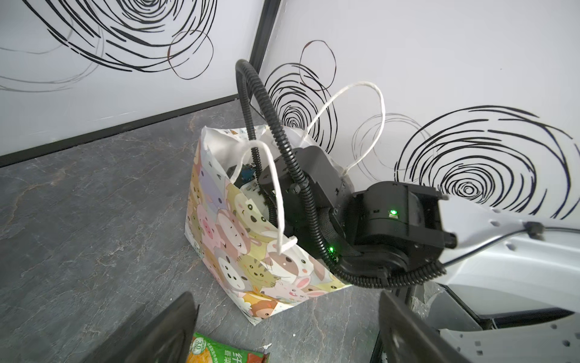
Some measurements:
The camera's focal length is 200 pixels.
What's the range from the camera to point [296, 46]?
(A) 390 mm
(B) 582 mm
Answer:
B
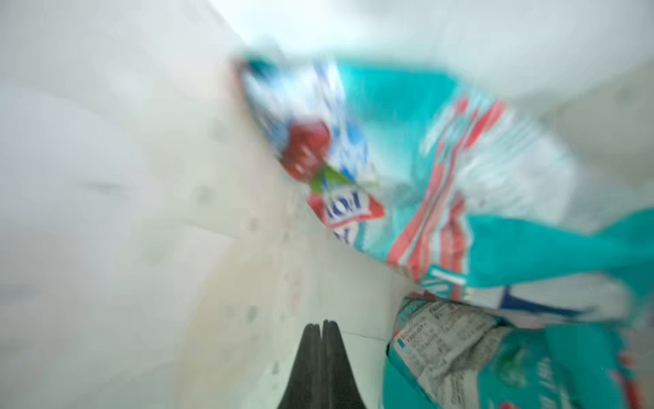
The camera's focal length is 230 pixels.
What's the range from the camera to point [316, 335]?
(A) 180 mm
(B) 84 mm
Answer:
B
